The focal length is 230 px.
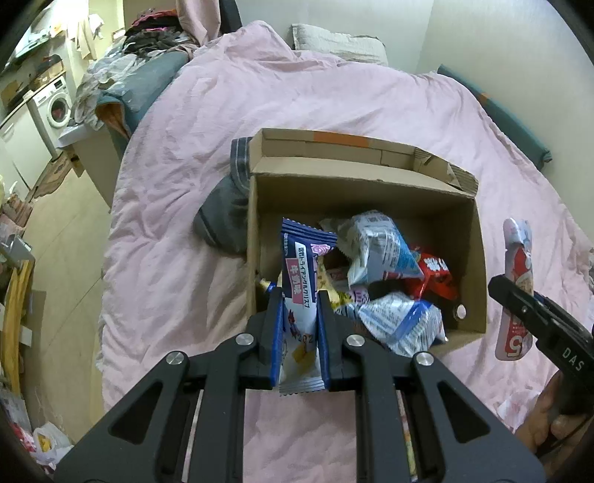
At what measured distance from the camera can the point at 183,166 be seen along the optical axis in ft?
1.198

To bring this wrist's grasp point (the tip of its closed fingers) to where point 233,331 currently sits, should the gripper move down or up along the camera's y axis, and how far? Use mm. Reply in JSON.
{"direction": "down", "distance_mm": 78}

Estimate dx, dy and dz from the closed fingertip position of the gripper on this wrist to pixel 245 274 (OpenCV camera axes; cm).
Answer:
(-7.1, 1.3, 16.7)

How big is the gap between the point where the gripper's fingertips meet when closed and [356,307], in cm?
10.5

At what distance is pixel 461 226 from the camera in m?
0.257

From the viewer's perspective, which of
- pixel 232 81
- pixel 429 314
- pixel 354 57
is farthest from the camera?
pixel 354 57

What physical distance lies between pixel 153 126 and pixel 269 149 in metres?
0.228

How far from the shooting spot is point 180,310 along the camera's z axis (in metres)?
0.257

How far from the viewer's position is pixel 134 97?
0.925ft

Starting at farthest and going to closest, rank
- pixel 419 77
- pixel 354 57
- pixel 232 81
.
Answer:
pixel 354 57 → pixel 419 77 → pixel 232 81

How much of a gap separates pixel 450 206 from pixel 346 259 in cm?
16.7

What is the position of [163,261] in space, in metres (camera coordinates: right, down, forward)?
(-0.195, 0.033, 0.289)

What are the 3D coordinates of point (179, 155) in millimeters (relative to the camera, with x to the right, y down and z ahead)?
(-219, -152, 361)

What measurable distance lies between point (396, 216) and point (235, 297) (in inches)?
9.74

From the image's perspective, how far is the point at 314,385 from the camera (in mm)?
93

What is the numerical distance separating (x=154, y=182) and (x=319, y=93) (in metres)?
0.587

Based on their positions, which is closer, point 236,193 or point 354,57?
point 236,193

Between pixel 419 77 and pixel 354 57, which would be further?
pixel 354 57

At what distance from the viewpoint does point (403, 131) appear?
536 mm

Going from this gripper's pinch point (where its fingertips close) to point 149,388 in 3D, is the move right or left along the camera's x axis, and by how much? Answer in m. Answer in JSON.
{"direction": "left", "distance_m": 0.045}

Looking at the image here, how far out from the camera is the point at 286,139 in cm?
34.6

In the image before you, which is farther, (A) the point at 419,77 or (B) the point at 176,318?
(A) the point at 419,77

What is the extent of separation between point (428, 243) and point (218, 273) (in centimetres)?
31.3

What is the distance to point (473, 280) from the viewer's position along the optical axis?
23.1 cm

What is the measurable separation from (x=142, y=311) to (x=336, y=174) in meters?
0.300

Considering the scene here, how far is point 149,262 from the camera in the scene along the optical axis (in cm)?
28.5

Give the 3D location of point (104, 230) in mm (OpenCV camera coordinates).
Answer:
(-930, -36, 802)
